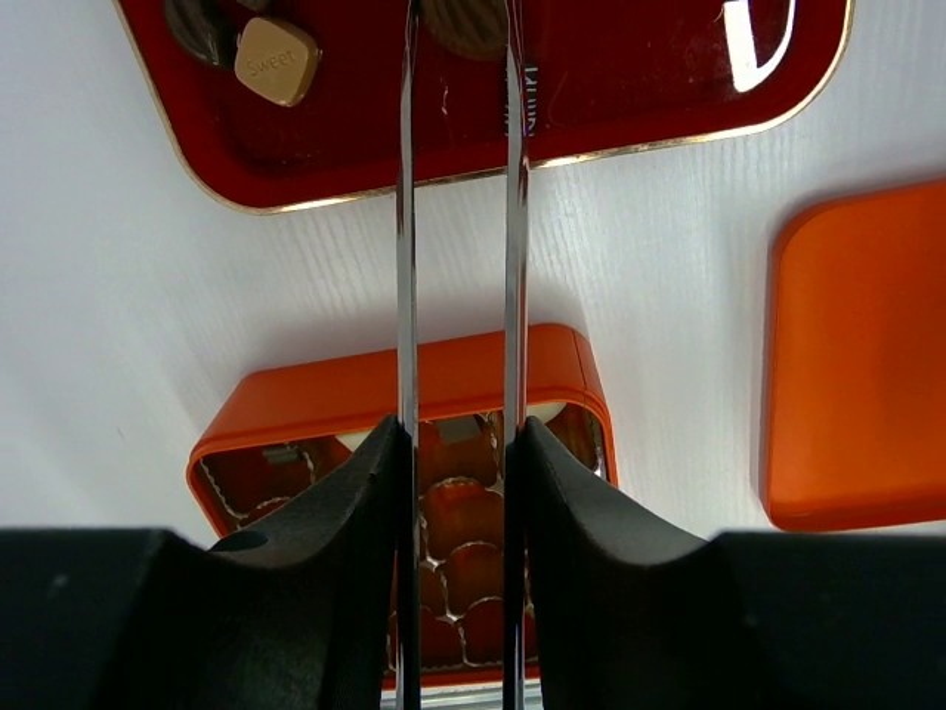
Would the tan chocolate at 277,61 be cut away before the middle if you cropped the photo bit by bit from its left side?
yes
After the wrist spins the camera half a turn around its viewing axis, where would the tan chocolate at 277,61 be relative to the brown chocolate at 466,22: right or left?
right
